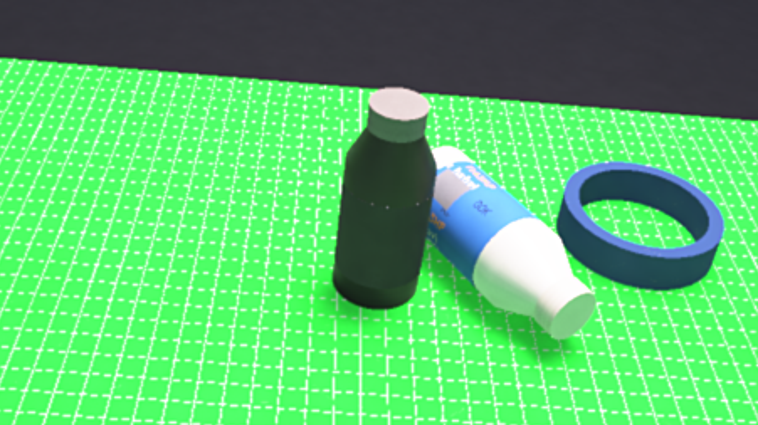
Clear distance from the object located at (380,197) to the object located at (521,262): 1.0 centimeters
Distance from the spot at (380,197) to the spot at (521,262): 8.2 centimeters
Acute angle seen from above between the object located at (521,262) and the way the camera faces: 37°
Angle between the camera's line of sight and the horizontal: 37°
